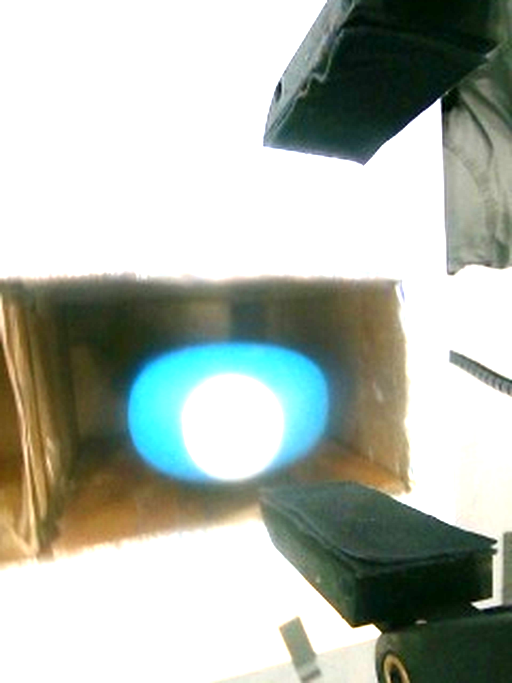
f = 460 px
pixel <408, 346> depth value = 7.8 inches.
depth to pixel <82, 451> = 11.0 inches.
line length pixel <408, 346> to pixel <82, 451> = 7.9 inches.
